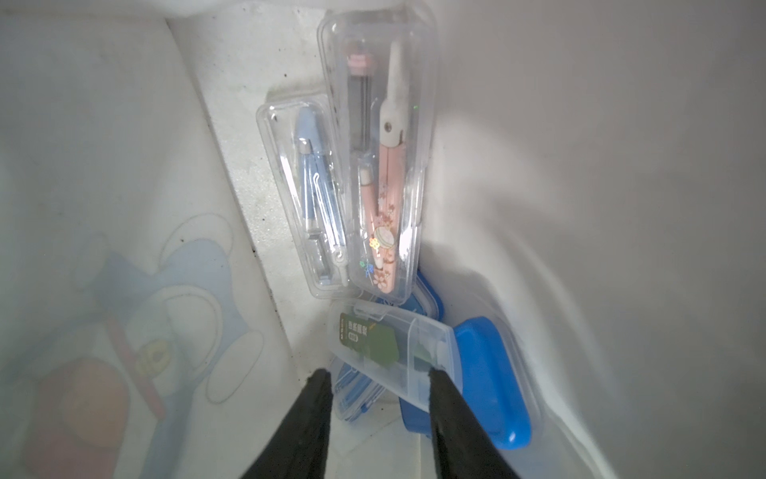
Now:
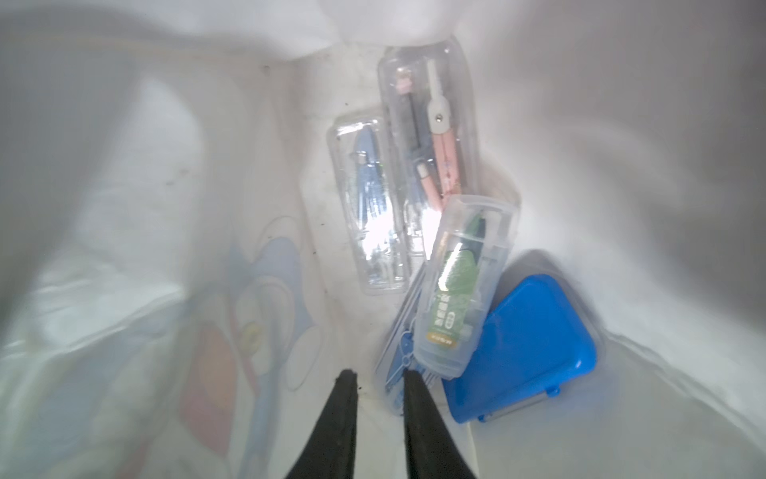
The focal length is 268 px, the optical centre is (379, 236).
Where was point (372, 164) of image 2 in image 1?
[317, 155]
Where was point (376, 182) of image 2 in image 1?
[322, 177]
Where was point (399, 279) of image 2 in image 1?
[352, 282]
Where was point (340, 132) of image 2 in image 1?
[276, 112]
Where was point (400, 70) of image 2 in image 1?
[350, 41]
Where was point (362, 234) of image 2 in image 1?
[309, 233]
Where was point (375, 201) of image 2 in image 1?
[322, 198]
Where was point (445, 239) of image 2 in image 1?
moved
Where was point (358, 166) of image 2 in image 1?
[301, 156]
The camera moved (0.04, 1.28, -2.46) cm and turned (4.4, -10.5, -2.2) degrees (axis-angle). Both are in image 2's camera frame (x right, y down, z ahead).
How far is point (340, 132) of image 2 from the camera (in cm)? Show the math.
Match in image 1: (276, 112)
Lens distortion: small, but non-square pixels can throw off triangulation
Depth ≈ 20.0 cm
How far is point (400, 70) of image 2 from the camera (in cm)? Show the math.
Match in image 1: (350, 41)
Lens distortion: small, but non-square pixels can throw off triangulation
Depth ≈ 17.5 cm
